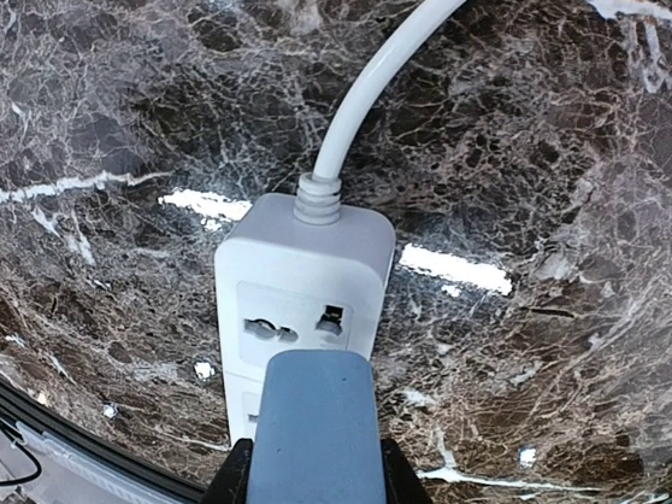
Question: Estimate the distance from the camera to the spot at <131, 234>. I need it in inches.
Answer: About 6.1 in

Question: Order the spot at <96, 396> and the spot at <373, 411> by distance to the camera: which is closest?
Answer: The spot at <373, 411>

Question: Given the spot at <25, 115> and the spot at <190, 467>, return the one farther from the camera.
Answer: The spot at <190, 467>

